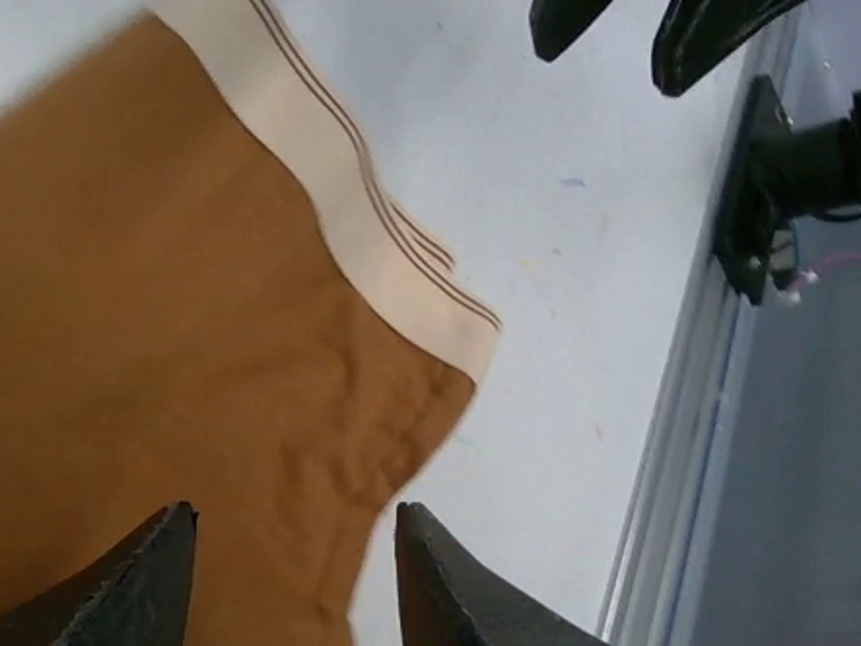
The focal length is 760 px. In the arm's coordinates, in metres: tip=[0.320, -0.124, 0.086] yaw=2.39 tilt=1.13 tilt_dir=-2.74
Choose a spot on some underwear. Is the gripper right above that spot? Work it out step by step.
Underwear: pixel (156, 292)
Spot straight below the gripper: (129, 509)
Error right in the picture ≈ 0.003 m
Error up in the picture ≈ 0.059 m
Picture right, in the arm's axes = (cos(yaw), sin(yaw)) = (cos(2.39), sin(2.39)) = (-0.731, 0.683)
Picture up, in the arm's axes = (-sin(yaw), cos(yaw)) = (-0.683, -0.731)
Move = error right × picture right + error up × picture up = 0.003 × (-0.731, 0.683) + 0.059 × (-0.683, -0.731) = (-0.042, -0.041) m
New position = tip + move = (0.320, -0.124) + (-0.042, -0.041) = (0.278, -0.165) m
Distance to move = √((-0.042)² + (-0.041)²) = 0.059 m
Lined up (within 0.02 m)? 0.059 ≥ 0.02, so no
